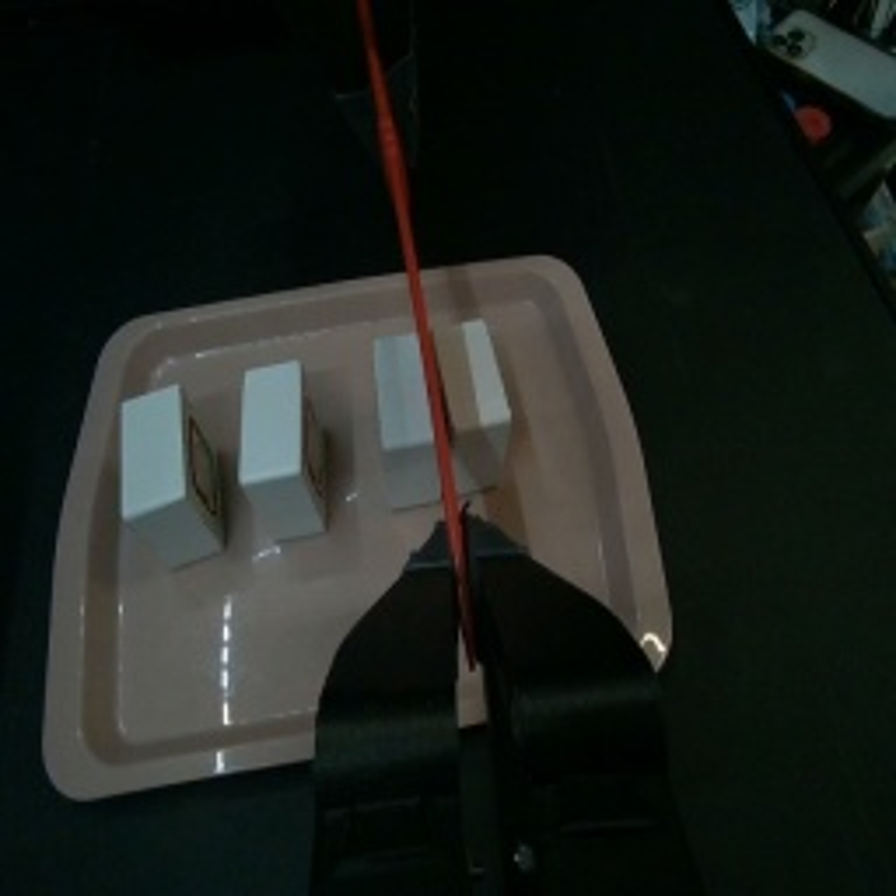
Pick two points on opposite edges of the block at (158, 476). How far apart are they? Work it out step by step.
Actual size ≈ 3.3 cm
Endpoints: (124, 476), (218, 476)
Size in pixels = 218 - 124 = 94 px
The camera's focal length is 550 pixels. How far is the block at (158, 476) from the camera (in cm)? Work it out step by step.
Distance from the camera = focal length × actual size / size in pixels = 550 × 3.3 / 94 = 19.3 cm
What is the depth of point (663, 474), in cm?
21.1
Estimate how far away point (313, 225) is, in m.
0.262
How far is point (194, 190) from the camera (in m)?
0.271
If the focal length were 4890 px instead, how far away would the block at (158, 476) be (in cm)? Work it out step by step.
Distance from the camera = focal length × actual size / size in pixels = 4890 × 3.3 / 94 = 171.7 cm
